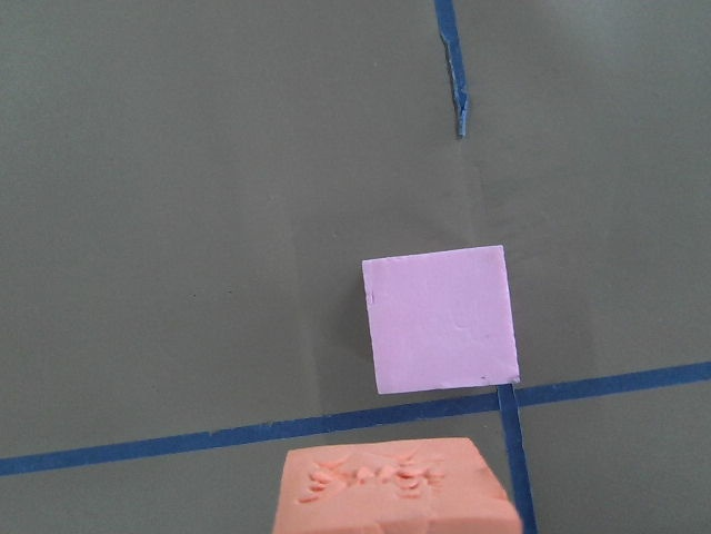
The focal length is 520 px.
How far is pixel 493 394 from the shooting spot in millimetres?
281

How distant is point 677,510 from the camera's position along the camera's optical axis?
27.5 cm

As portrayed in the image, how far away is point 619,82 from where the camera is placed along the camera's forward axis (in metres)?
0.278

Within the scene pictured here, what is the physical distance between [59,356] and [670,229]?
349 mm

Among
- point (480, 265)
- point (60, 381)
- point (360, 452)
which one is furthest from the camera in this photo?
point (60, 381)

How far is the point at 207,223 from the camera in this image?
0.293 m

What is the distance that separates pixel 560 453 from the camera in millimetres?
279

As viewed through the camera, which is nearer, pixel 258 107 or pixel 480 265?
pixel 480 265

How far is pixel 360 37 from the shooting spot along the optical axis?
28.7cm

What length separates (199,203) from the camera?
293 mm

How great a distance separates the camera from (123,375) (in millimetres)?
296

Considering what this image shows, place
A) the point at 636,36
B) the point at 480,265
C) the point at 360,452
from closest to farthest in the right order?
the point at 360,452 → the point at 480,265 → the point at 636,36

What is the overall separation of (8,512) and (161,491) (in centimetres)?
9.5

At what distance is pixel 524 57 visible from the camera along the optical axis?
0.922 feet

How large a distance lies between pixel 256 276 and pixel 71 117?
142 millimetres

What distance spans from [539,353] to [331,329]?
0.374ft

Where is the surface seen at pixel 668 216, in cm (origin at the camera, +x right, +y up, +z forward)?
(16.8, 2.8, 27.6)

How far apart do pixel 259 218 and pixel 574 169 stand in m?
0.175

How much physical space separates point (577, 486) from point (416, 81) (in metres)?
0.237

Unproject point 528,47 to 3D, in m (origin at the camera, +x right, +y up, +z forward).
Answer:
(0.094, 0.121, 0.281)

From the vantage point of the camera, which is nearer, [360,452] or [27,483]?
[360,452]

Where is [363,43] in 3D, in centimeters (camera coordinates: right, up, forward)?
(0.5, 12.5, 28.7)

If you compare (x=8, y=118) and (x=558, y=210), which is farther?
(x=8, y=118)
